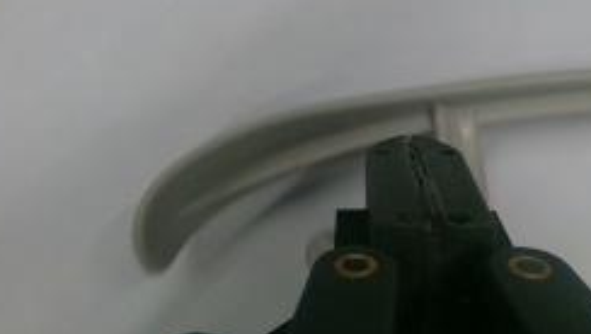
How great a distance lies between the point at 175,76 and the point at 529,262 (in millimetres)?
109

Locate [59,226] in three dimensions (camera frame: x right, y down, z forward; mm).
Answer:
(-59, 15, 141)

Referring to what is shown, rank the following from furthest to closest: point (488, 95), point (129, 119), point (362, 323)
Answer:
point (129, 119) > point (488, 95) > point (362, 323)

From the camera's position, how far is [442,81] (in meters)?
0.13

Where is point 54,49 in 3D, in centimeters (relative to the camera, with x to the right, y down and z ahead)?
(-6.8, -3.4, 15.9)

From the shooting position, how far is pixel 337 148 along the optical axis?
0.392 feet

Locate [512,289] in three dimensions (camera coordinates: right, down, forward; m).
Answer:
(0.028, 0.016, 0.065)

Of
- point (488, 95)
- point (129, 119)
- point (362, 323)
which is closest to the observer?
point (362, 323)

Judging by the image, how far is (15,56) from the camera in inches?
6.33

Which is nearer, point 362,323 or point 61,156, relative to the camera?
point 362,323

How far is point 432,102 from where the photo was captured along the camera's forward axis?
0.12 m

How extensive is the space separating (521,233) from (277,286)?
0.193 feet

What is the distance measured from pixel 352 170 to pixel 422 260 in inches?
1.71

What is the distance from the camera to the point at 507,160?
4.62 inches

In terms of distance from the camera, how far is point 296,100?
13.7 centimetres

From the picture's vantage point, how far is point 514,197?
122 millimetres

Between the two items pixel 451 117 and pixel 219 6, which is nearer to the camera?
pixel 451 117

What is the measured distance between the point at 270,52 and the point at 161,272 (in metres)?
0.06

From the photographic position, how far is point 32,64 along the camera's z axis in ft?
0.52

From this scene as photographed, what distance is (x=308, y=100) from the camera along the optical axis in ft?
0.44

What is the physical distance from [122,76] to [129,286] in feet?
0.19

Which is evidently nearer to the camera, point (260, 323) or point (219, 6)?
point (260, 323)

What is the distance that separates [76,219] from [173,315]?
0.04m
